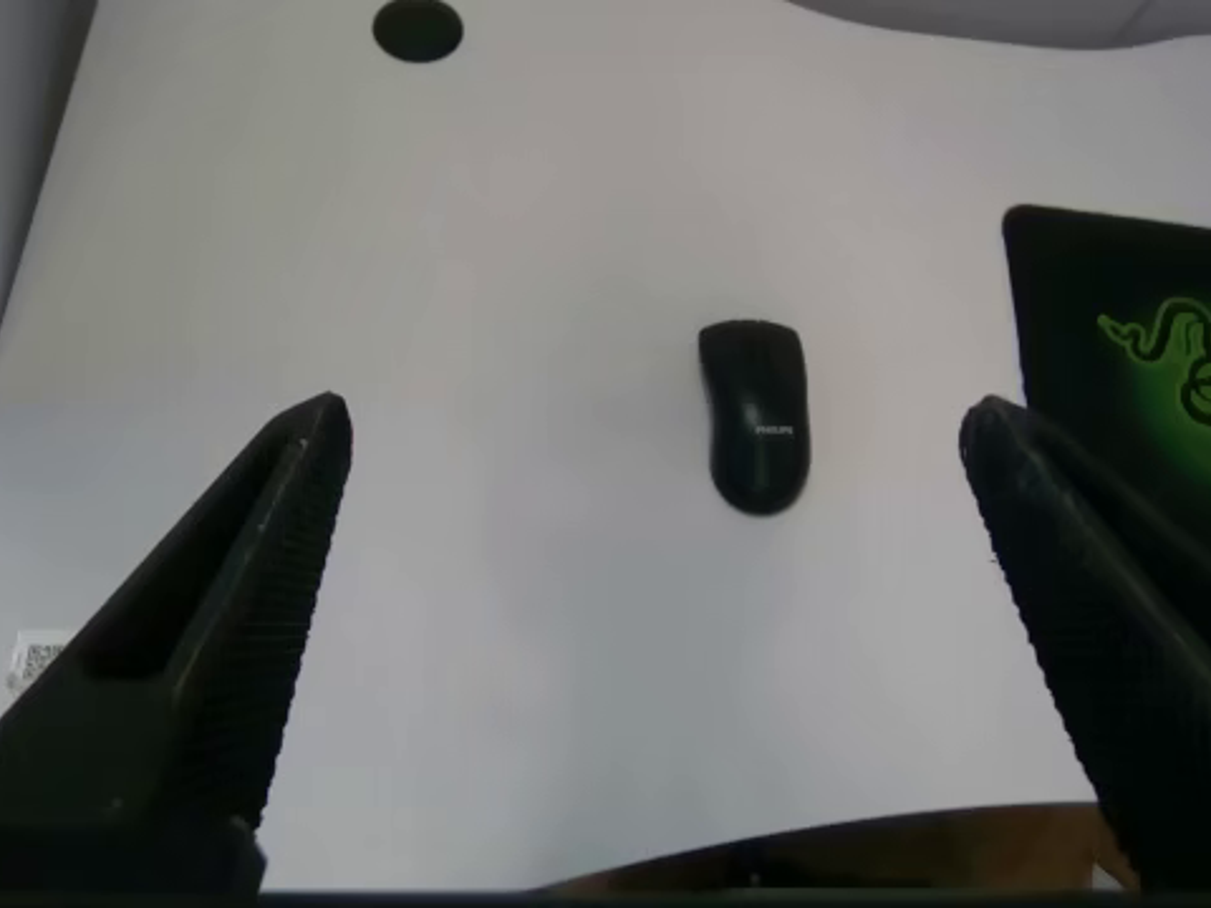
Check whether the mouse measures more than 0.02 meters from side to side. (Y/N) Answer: Y
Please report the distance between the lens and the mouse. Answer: 0.447 meters
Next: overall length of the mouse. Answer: 0.107 meters
